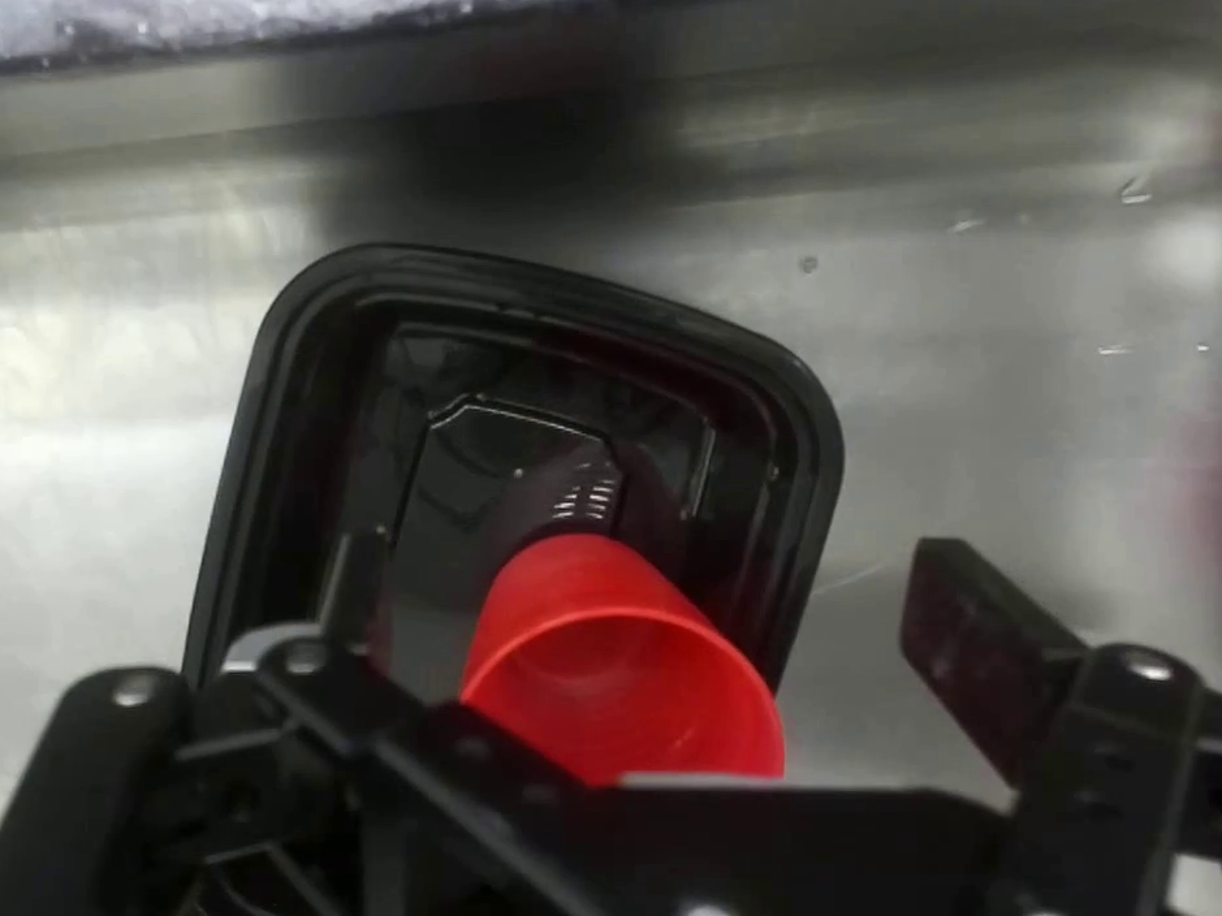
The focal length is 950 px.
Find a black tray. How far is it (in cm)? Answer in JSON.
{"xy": [495, 404], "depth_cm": 28.5}
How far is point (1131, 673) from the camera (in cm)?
11.4
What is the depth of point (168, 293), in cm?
28.9
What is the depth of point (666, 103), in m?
0.26
